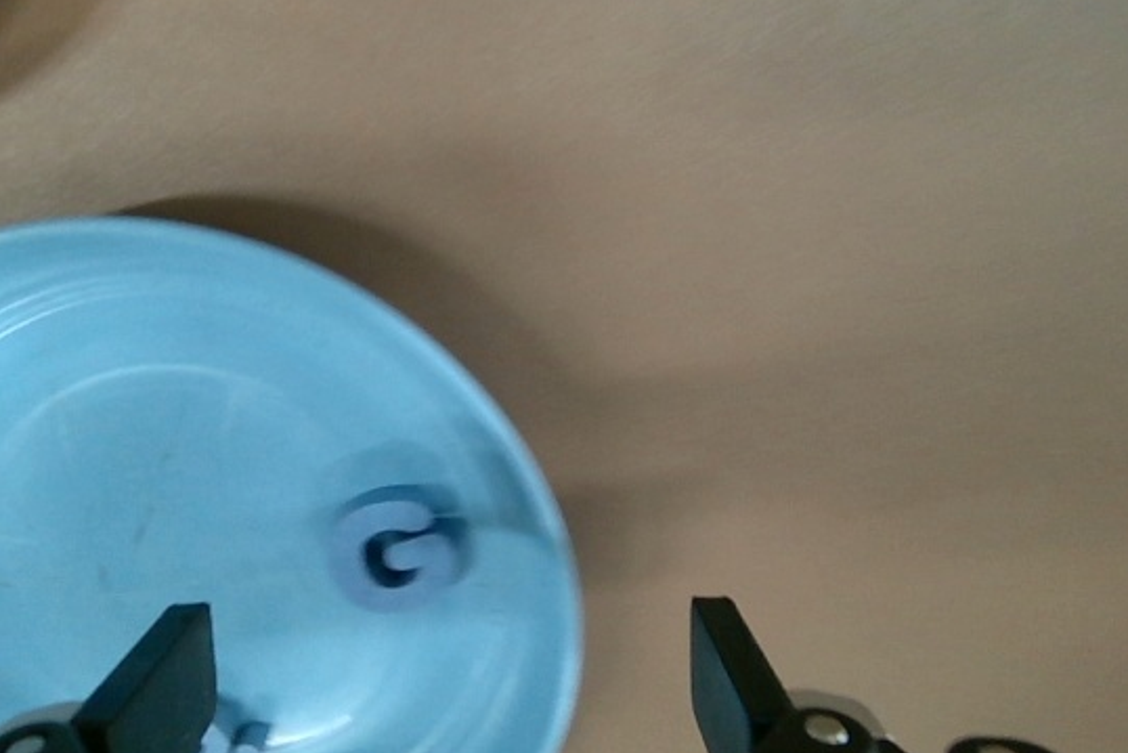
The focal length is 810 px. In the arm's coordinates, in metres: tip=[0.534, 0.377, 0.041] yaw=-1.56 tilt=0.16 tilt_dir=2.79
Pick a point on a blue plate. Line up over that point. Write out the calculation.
Blue plate: pixel (103, 422)
Where the gripper would land: (468, 525)
Offset right in the picture ≈ -0.089 m
Offset up in the picture ≈ 0.026 m
Picture right, in the arm's axes = (cos(yaw), sin(yaw)) = (cos(-1.56), sin(-1.56)) = (0.011, -1.000)
Picture up, in the arm's axes = (-sin(yaw), cos(yaw)) = (1.000, 0.011)
Move = offset right · picture right + offset up · picture up = -0.089 · (0.011, -1.000) + 0.026 · (1.000, 0.011) = (0.025, 0.089) m
Target = tip + move = (0.534, 0.377) + (0.025, 0.089) = (0.559, 0.466) m
Length of the move = √(0.025² + 0.089²) = 0.092 m
Lined up before the move (within 0.02 m)? 0.092 ≥ 0.02, so no
